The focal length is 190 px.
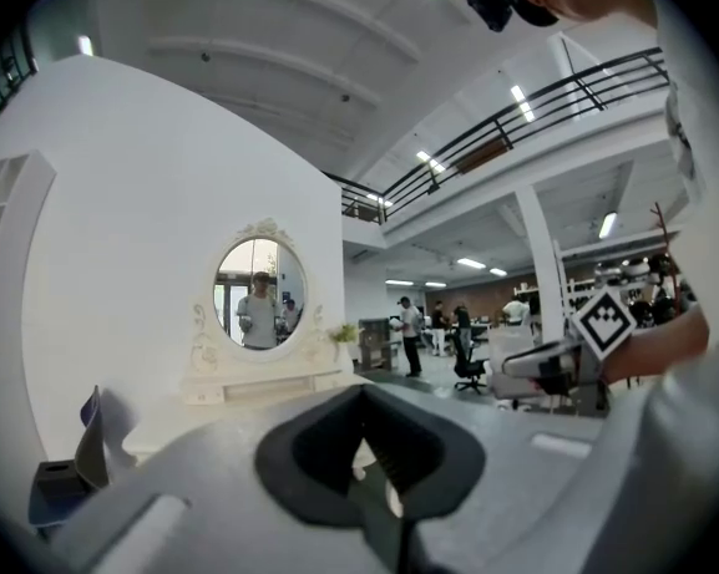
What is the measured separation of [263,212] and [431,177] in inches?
129.62

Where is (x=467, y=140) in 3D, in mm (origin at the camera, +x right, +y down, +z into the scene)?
(1944, -2645, 2625)

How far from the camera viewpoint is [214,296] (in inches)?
33.22

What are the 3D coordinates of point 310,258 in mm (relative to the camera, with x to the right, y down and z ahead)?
(-309, -185, 1171)

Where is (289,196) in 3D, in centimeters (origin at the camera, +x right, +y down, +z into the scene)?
(-46.2, -61.2, 114.6)

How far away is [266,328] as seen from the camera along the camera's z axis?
98.6 cm

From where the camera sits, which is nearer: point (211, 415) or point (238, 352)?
point (211, 415)

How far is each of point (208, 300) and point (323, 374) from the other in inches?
27.80

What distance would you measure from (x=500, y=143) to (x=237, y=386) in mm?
4300

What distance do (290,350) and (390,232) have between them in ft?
10.69

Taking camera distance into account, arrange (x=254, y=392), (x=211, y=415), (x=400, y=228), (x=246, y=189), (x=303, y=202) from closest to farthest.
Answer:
(x=211, y=415) < (x=254, y=392) < (x=246, y=189) < (x=303, y=202) < (x=400, y=228)

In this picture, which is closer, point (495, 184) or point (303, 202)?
point (303, 202)

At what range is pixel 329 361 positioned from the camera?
1099 millimetres

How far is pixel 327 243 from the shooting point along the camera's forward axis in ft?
4.16

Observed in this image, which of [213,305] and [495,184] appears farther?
[495,184]

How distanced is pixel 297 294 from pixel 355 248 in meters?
3.06

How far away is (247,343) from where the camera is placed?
902 millimetres

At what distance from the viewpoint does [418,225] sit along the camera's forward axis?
314.6cm

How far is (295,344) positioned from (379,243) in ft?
10.88

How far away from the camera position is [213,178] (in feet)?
2.83

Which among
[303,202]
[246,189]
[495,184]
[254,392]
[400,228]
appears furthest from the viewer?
[400,228]

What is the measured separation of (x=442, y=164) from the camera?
306.0 centimetres

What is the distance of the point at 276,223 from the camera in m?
1.06
